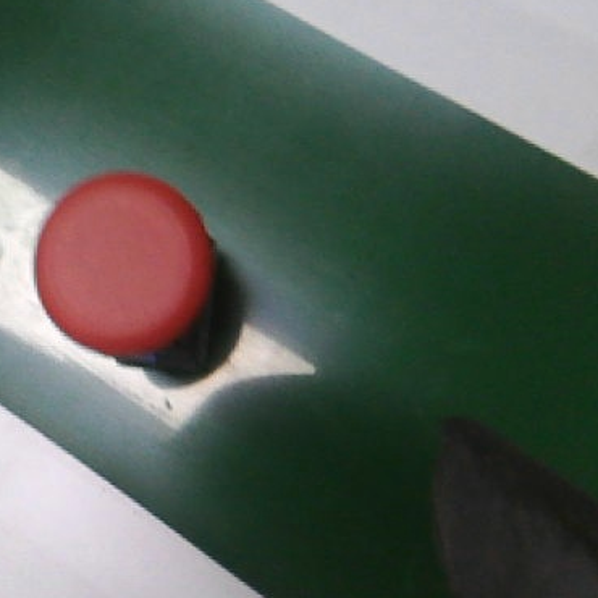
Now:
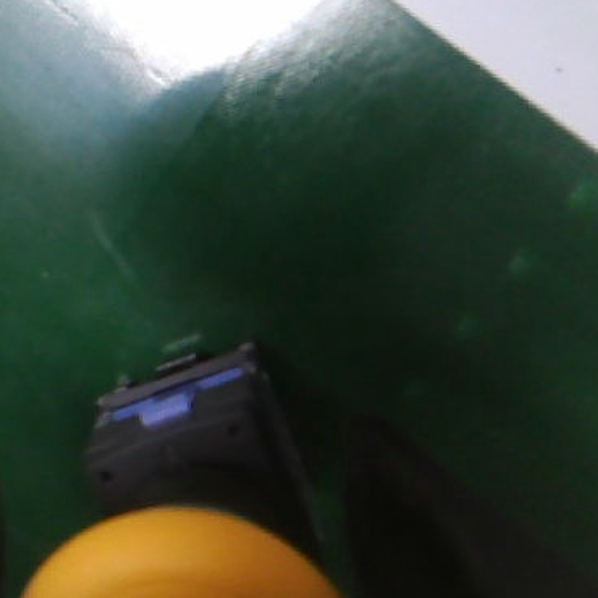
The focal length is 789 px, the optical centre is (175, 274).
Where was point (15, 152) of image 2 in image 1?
[98, 123]
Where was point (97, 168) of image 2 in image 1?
[146, 127]
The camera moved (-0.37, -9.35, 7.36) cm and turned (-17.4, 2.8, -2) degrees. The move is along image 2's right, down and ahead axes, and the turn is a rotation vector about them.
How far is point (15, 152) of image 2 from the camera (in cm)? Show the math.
Same point in image 1: (98, 123)
Lens distortion: small
Without the rotation = (98, 123) rotated by (17.4, -2.8, 2) degrees = (58, -155)
Shift in y = -155 - 152 = -307 px
Pixels from centre = -155 - 274 = -429 px
Depth = (focal length · move down - pixels from centre · move ahead) / shift = (789 · (-9.35) - (-429) · 7.36) / (-307) = (-7377.15 - (-3157.44)) / (-307) = -4219.71 / (-307) = 13.7 cm
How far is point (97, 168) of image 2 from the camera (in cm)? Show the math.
Same point in image 1: (146, 127)
Lens distortion: small
Without the rotation = (146, 127) rotated by (17.4, -2.8, 2) degrees = (112, -147)
Shift in y = -147 - 168 = -315 px
Pixels from centre = -147 - 274 = -421 px
Depth = (focal length · move down - pixels from centre · move ahead) / shift = (789 · (-9.35) - (-421) · 7.36) / (-315) = (-7377.15 - (-3098.56)) / (-315) = -4278.59 / (-315) = 13.6 cm
